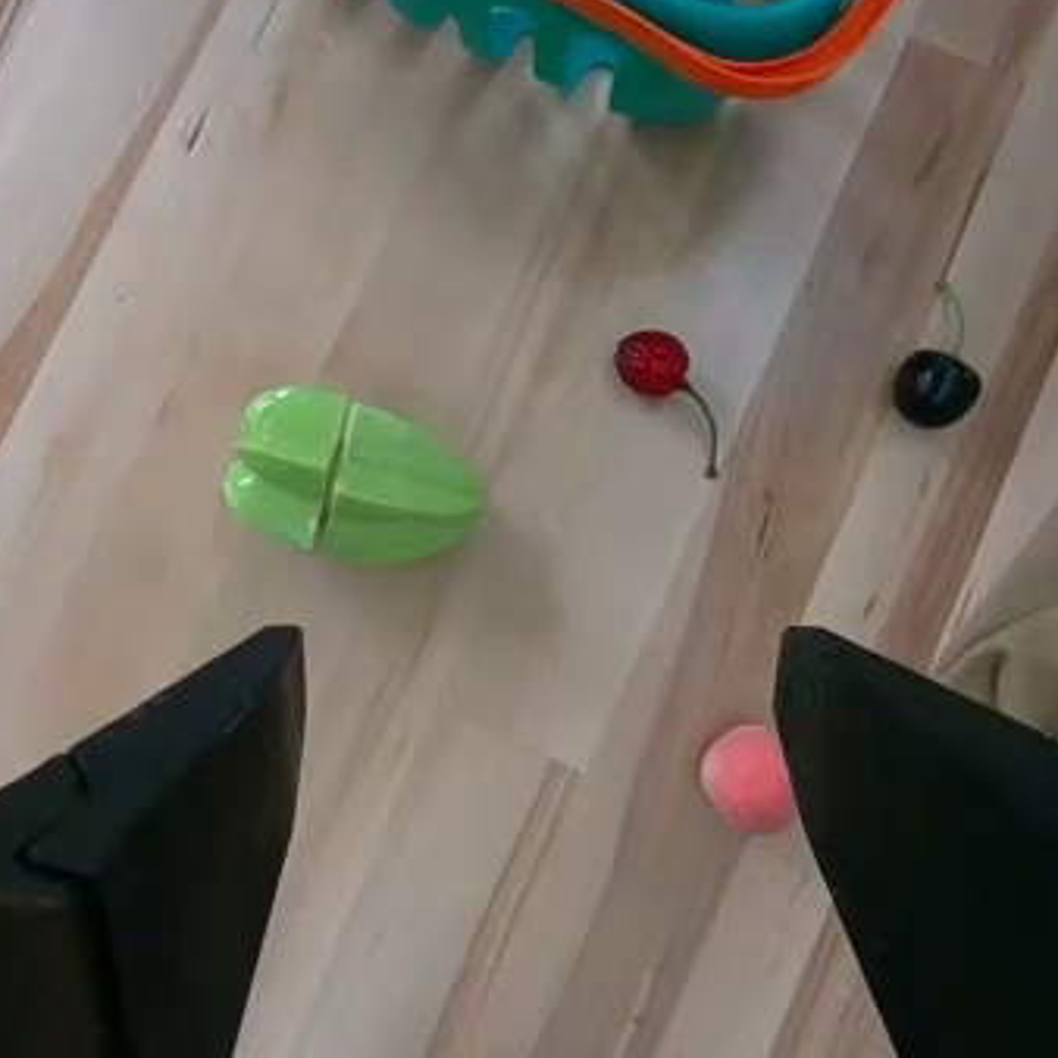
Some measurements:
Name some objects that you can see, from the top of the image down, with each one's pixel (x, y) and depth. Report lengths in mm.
- red cherry: [655, 364]; 325 mm
- green toy star fruit: [349, 480]; 296 mm
- pink ball: [743, 774]; 303 mm

